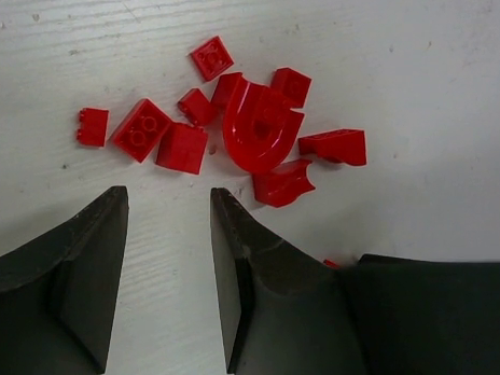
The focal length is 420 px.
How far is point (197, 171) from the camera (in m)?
0.19
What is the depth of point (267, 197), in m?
0.21
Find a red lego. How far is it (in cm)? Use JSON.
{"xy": [141, 128], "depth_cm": 18.2}
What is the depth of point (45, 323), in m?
0.06
